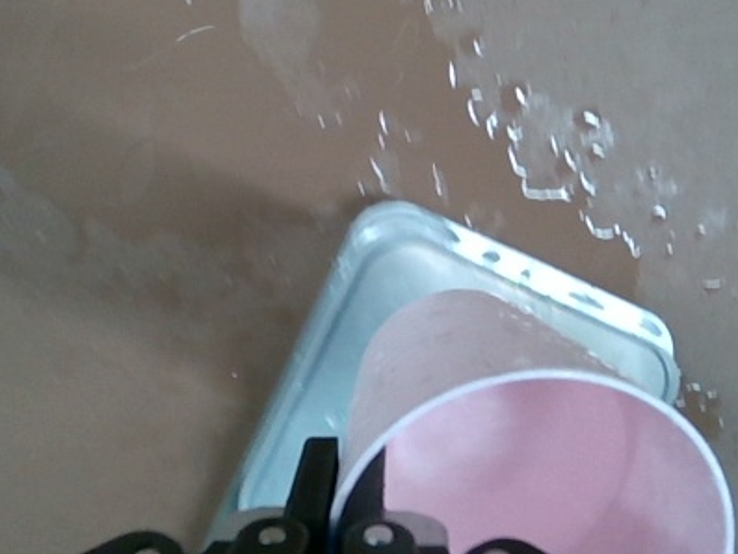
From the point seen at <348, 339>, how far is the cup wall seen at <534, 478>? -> 10.1 cm
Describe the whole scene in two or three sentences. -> A pink cup with a pale rim is held by a black gripper at the bottom of the view. Behind it is a light blue, rounded rectangular item resting on a brownish surface. Water droplets and small puddles are scattered across that surface.
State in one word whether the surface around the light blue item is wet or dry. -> Wet
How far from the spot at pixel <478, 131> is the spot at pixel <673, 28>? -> 8.9 cm
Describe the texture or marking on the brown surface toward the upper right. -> Shiny scattered water droplets
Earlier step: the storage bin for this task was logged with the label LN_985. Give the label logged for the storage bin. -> LN_985
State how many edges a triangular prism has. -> A triangular prism has nine edges.
